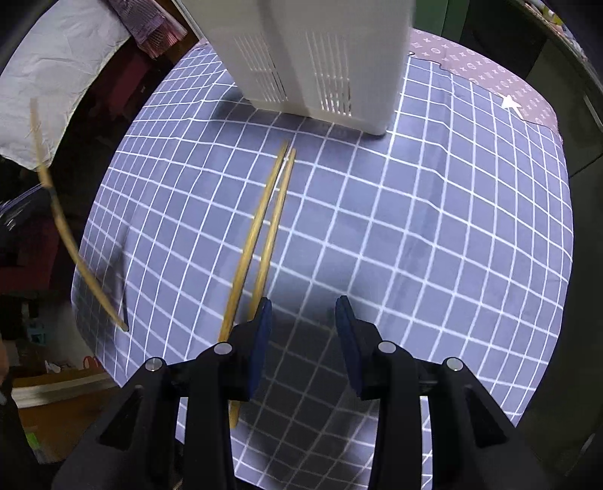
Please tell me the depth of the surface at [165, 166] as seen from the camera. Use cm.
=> 20.9
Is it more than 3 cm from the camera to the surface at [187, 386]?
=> yes
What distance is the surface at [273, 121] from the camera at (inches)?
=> 7.4
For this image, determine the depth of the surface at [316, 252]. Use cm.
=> 16.3
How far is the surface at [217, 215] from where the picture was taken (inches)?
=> 7.2
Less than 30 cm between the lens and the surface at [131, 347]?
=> yes
